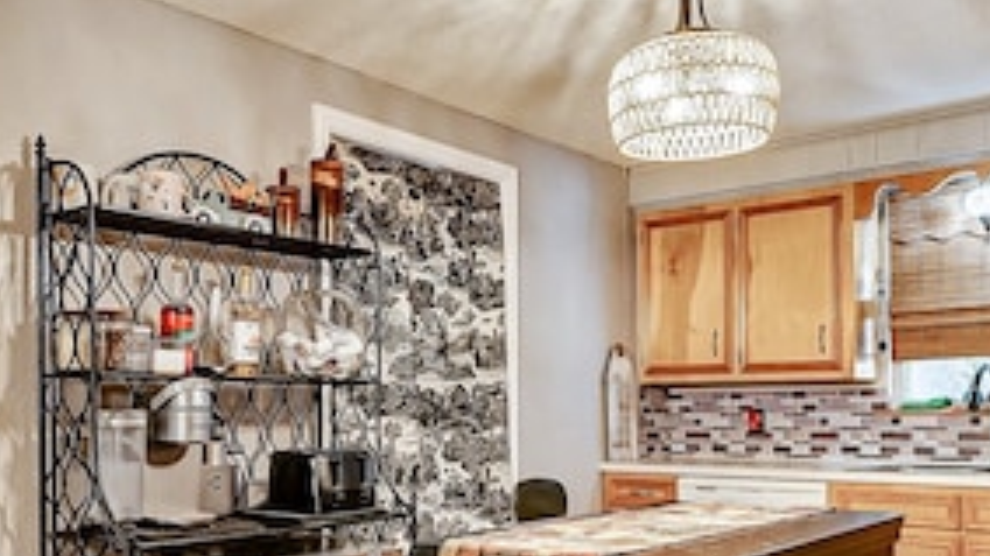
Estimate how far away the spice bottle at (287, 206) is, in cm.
303.4
